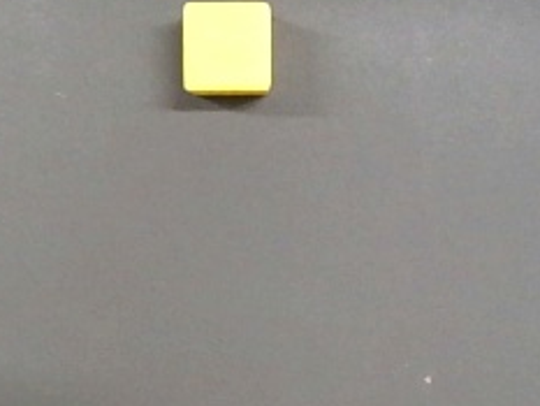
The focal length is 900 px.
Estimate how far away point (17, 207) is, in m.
0.581
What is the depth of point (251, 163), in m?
0.573
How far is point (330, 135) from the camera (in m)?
0.568
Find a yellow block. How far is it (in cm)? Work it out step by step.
Position in the image: (223, 33)
Edge pixels: (227, 3), (227, 93)
Size in the image = 93 - 3 = 90 px
Physical size ≈ 5.1 cm
Distance = focal length * physical size / size in the image = 900 * 5.1 / 90 = 51.0 cm
